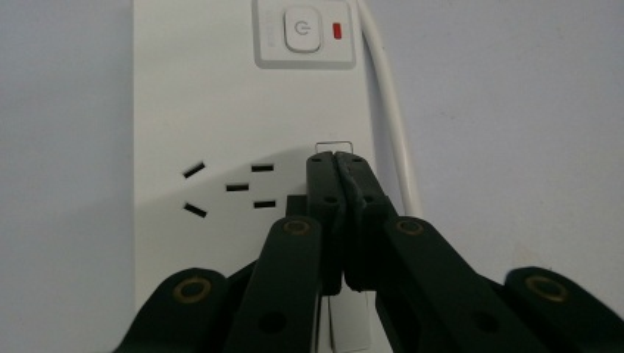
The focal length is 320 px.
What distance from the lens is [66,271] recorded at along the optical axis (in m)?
0.120

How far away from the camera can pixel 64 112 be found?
12.7 cm

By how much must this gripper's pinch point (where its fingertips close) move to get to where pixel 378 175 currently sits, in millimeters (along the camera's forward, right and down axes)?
(31, 20, -2)

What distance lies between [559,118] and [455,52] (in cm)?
6.7

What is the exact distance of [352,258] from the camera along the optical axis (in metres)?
0.082

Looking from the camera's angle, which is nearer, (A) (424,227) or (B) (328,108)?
(A) (424,227)

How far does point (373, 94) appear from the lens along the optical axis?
0.148 meters

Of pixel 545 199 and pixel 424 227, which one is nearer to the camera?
pixel 424 227

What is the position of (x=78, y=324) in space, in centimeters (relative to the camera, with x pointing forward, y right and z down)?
(11.8, -8.7, 5.5)

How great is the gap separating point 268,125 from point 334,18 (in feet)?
0.166

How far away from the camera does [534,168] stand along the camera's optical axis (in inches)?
6.35

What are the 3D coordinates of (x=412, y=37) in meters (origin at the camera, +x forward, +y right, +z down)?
(0.158, 0.050, -0.069)

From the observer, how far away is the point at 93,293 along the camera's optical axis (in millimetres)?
120

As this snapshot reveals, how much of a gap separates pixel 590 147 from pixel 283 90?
169 mm

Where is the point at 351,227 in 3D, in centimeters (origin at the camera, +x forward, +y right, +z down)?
(8.2, 1.0, 1.3)

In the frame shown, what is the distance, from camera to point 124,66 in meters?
0.133

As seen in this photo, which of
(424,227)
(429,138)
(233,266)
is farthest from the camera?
(429,138)

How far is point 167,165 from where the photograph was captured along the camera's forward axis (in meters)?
0.108

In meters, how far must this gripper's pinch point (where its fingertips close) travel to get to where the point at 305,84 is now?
0.040

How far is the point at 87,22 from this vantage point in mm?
133

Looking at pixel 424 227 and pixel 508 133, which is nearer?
pixel 424 227

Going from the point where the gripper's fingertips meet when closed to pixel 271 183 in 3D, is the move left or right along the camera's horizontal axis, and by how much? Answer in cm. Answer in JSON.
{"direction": "left", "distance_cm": 2.4}

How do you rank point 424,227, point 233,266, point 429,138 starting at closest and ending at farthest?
point 424,227, point 233,266, point 429,138

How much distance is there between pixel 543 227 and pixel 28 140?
231 mm

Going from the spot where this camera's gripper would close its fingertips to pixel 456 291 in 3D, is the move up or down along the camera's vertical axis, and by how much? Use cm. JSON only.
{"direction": "down", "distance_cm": 1.8}

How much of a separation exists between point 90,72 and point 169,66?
1.77 inches
